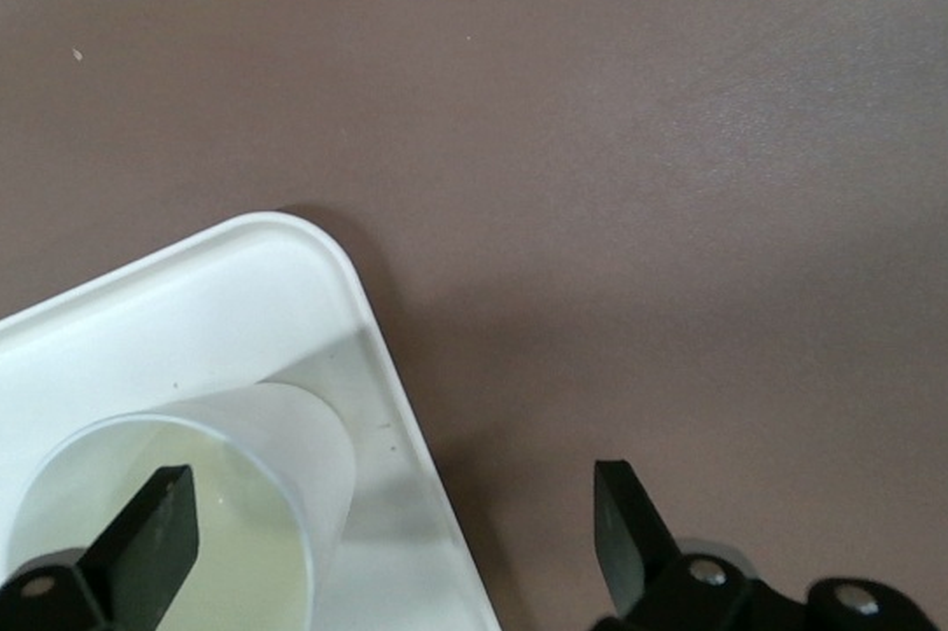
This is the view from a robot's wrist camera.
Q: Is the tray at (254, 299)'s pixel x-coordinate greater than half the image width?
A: no
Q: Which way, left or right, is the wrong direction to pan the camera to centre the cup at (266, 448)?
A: right
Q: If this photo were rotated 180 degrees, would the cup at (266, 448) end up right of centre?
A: yes
